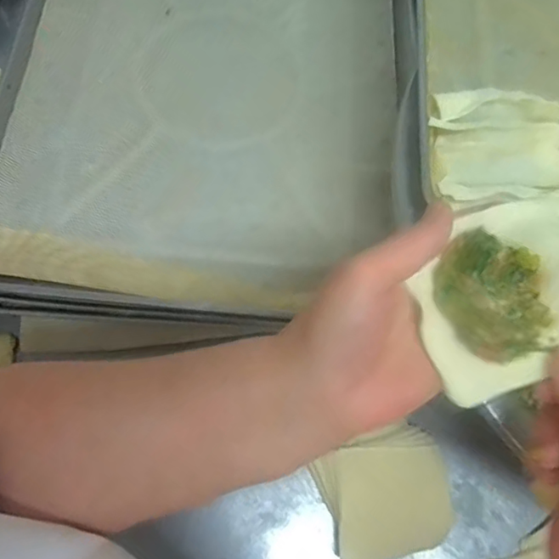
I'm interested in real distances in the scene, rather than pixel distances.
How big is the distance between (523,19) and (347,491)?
1.429ft

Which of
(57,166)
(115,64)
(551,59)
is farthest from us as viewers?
(115,64)

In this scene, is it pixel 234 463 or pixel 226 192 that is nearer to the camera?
pixel 234 463

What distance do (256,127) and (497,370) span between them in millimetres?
380

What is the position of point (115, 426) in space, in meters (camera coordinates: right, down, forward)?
(-0.082, 0.073, 0.279)

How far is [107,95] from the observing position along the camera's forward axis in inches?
22.03

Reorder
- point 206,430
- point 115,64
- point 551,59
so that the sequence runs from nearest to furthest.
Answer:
1. point 206,430
2. point 551,59
3. point 115,64

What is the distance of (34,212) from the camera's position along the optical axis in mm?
504

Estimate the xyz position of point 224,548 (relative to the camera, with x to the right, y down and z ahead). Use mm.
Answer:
(-47, 228, 483)

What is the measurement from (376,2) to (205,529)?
1.953ft

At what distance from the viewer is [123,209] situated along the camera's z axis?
1.701 feet

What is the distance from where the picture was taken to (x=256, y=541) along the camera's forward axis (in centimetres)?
49.0

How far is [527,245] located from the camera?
0.934ft

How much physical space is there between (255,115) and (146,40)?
15.3 cm

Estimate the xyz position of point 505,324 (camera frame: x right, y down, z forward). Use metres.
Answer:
(0.114, 0.022, 0.283)

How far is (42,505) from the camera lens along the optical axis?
0.899 ft

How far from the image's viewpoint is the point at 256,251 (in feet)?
1.688

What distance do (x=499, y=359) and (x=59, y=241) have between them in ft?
1.240

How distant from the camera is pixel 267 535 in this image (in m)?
0.494

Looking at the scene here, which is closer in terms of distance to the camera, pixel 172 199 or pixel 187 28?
pixel 172 199

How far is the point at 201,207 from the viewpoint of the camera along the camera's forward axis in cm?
53.1

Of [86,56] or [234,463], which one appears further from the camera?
[86,56]

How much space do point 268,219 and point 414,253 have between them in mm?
280
